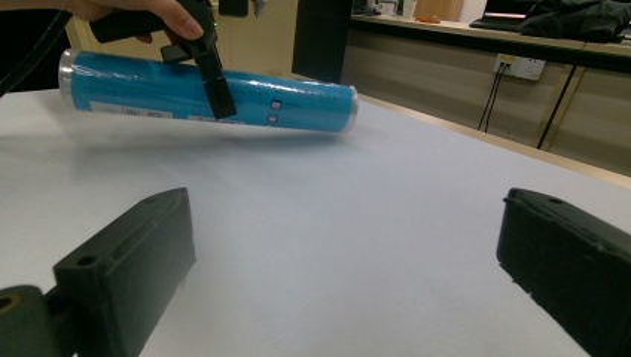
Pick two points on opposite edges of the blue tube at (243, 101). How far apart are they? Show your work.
Physical span ≈ 29.8 cm
Opposite edges: (59, 77), (354, 116)
Span in the image = √((354 − 59)² + (116 − 77)²) = 298 px
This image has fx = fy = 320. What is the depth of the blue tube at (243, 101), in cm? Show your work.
Distance from the camera = focal length × physical span ÷ span in the image = 320 × 29.8 ÷ 298 = 32.0 cm
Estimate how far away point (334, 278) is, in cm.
21.2
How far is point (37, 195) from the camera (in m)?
0.276
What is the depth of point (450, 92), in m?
1.539
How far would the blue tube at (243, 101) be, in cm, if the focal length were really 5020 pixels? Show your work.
Distance from the camera = focal length × physical span ÷ span in the image = 5020 × 29.8 ÷ 298 = 502.0 cm
